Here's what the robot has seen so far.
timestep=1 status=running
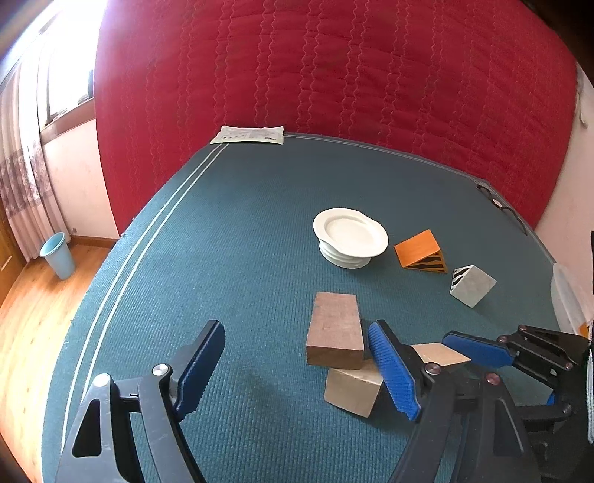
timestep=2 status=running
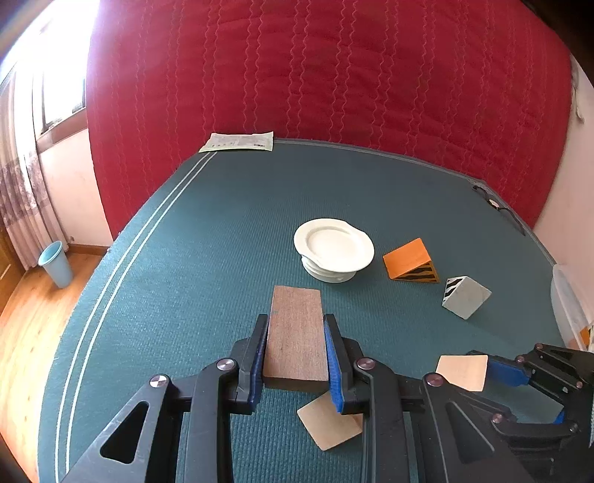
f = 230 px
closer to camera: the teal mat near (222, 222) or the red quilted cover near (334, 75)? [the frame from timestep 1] the teal mat
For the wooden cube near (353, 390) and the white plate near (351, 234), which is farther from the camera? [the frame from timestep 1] the white plate
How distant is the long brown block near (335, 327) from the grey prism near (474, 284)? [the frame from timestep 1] ~14.3 cm
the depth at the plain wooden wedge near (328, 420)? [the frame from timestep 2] ~9.8 cm
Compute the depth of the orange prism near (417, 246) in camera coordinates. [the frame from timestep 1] ~19.8 cm
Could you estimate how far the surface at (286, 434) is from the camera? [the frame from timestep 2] ~9.9 cm
